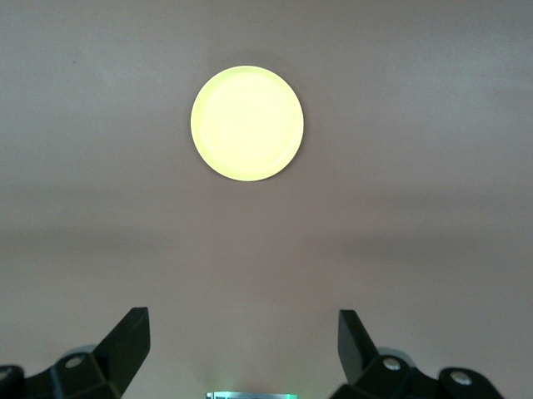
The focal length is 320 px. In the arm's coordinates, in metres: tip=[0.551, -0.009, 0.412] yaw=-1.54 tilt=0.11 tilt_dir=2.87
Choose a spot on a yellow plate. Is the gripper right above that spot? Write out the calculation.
Yellow plate: pixel (246, 116)
Going straight down, the gripper lands at: (267, 183)
Error right in the image: about -0.032 m
Error up in the image: about 0.115 m
Image right, in the arm's axes = (cos(yaw), sin(yaw)) = (cos(-1.54), sin(-1.54)) = (0.031, -1.000)
Image up, in the arm's axes = (-sin(yaw), cos(yaw)) = (1.000, 0.031)
Move = error right * image right + error up * image up = -0.032 * (0.031, -1.000) + 0.115 * (1.000, 0.031) = (0.114, 0.036) m
New position = tip + move = (0.551, -0.009) + (0.114, 0.036) = (0.665, 0.027) m
Distance to move = sqrt(0.114^2 + 0.036^2) = 0.120 m
Lined up (within 0.02 m)? 0.120 >= 0.02, so no
